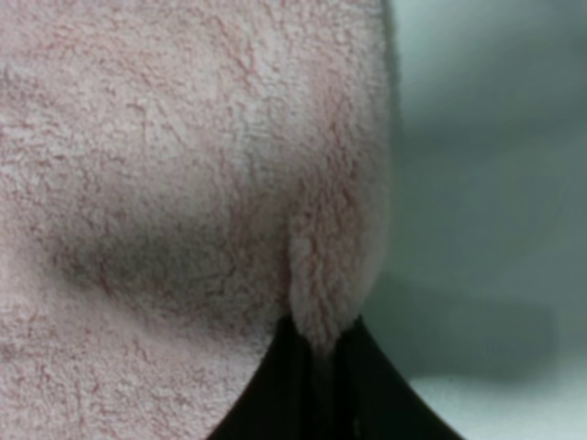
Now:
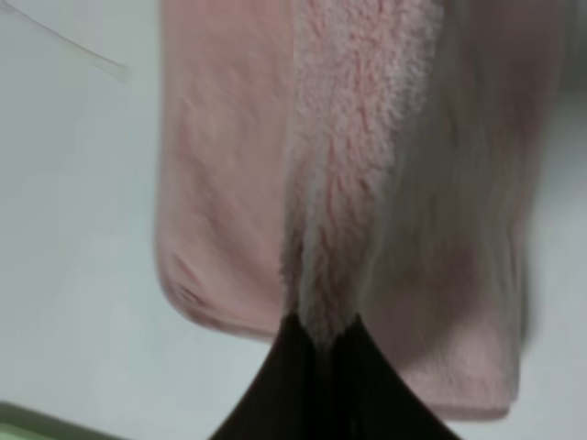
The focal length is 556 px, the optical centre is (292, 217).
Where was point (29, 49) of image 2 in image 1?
out of view
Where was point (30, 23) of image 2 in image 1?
out of view
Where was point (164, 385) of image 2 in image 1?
out of view
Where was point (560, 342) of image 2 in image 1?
out of view
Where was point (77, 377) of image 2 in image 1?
out of view
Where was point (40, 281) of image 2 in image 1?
out of view
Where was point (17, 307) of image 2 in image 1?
out of view
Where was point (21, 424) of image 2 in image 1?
out of view
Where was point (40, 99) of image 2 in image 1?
out of view
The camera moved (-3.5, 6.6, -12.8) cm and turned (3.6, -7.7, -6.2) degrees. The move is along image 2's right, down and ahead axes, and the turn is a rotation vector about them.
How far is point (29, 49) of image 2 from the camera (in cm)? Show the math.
Same point in image 1: out of view, so can't triangulate
Depth ≈ 29.5 cm
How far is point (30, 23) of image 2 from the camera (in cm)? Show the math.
Same point in image 1: out of view, so can't triangulate
Depth ≈ 29.3 cm
